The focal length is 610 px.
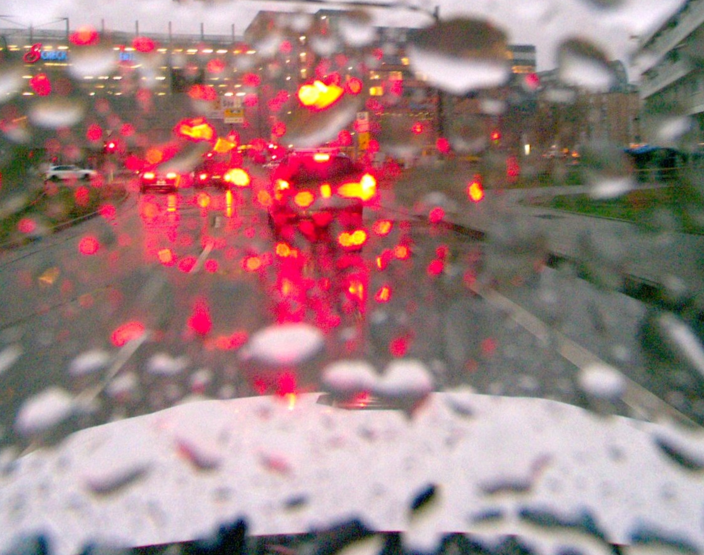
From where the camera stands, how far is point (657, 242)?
943cm

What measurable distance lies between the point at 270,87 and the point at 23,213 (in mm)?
35694

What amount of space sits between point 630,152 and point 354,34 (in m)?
14.1

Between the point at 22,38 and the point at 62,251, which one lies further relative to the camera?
the point at 22,38

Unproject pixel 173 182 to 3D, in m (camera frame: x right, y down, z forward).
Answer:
(-9.77, -5.23, 33.30)

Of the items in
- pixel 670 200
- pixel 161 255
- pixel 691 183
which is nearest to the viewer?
pixel 161 255

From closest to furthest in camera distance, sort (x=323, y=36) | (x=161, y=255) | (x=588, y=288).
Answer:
(x=588, y=288), (x=161, y=255), (x=323, y=36)

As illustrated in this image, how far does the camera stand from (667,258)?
26.6 feet

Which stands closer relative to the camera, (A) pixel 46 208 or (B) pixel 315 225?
(B) pixel 315 225

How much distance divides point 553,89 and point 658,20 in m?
31.4

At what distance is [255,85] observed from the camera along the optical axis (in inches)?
2007

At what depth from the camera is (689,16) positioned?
41.8m

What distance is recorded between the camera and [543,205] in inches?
618

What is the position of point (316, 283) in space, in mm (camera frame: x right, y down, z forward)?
(-681, 65, 12133)

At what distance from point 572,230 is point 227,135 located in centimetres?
4409

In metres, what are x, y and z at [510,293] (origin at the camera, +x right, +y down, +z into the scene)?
(1.81, 0.15, 7.09)

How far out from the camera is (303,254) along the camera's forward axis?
12048mm

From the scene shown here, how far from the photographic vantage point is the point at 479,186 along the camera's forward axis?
2642 cm

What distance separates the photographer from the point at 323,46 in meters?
28.9

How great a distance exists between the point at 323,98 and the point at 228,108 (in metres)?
23.9

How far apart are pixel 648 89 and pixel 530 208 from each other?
183 feet

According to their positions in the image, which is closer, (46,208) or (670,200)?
(670,200)

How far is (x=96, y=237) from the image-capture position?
41.6 ft
